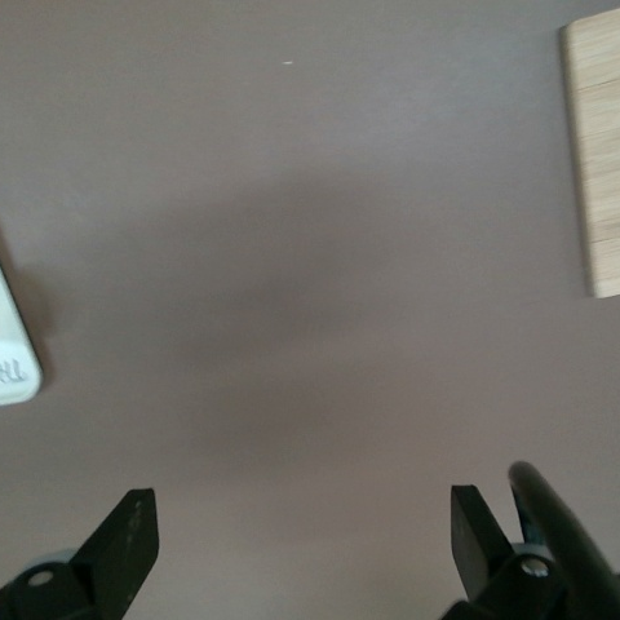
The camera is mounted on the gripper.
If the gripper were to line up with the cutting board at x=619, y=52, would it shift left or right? right
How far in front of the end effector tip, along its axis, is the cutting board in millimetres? 266
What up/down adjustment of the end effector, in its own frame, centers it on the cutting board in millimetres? 242 up
